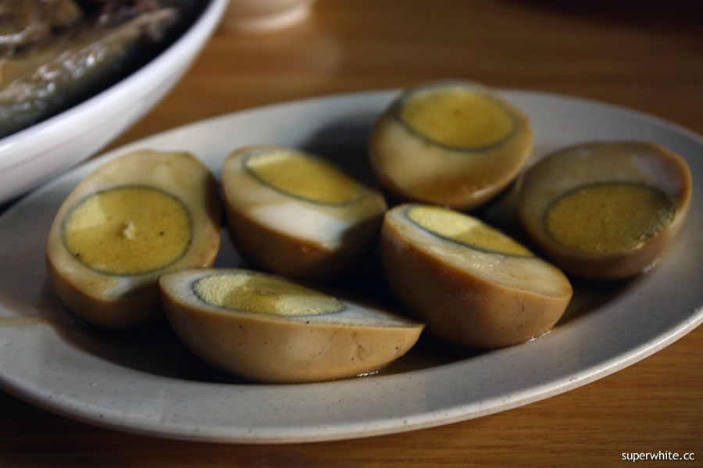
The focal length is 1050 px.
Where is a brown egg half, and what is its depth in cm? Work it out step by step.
Location: (281, 327)
Endpoints: (164, 306), (408, 348)
Apparent size = sqrt((408 - 164)**2 + (348 - 306)**2) = 248 px
True size ~ 5.0 cm
Depth = focal length * true size / apparent size = 1050 * 5.0 / 248 = 21.2 cm
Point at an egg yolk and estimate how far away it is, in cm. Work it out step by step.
Location: (263, 295)
Endpoints: (193, 286), (343, 306)
Apparent size = sqrt((343 - 193)**2 + (306 - 286)**2) = 151 px
True size ~ 3.2 cm
Depth = focal length * true size / apparent size = 1050 * 3.2 / 151 = 22.3 cm
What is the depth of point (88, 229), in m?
0.240
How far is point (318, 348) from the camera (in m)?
0.210
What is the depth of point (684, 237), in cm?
25.0
